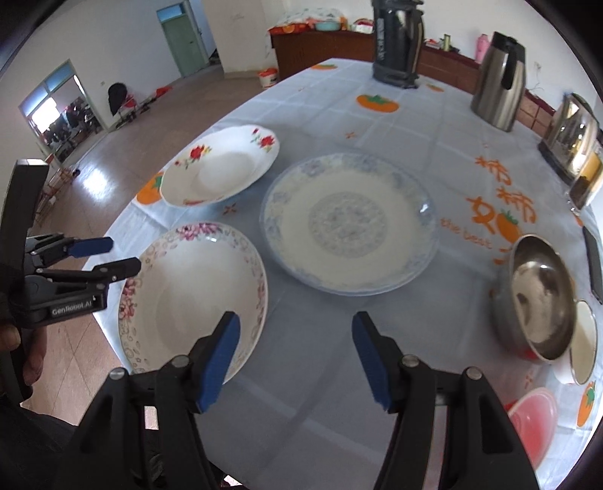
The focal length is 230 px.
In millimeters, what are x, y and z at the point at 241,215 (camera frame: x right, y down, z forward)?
(-64, -51, 265)

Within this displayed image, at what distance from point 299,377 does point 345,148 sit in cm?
29.6

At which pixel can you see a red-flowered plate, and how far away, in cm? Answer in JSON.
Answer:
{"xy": [221, 165], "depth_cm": 32.0}

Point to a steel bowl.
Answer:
(536, 297)

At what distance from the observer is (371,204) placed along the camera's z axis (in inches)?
9.48

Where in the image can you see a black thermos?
(395,41)

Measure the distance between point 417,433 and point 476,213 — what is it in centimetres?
28.9

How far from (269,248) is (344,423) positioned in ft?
0.539

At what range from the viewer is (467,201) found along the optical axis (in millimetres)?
232

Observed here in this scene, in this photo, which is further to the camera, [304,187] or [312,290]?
[304,187]

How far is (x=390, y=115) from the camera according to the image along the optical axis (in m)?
0.343

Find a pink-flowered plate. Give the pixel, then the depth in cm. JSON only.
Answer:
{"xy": [192, 294], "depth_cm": 22.4}

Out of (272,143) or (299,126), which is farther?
(299,126)

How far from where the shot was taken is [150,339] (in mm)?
199

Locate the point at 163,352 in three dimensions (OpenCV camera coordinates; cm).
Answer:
(-13.3, 9.6, 19.3)

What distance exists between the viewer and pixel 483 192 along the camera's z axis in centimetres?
23.7

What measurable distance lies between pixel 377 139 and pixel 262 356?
1.092ft

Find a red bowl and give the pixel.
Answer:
(531, 422)

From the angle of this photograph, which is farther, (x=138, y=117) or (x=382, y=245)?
(x=138, y=117)

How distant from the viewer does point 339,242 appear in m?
0.225

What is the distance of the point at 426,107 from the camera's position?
35.7cm

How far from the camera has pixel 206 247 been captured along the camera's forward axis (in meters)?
0.237

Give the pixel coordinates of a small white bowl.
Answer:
(583, 341)
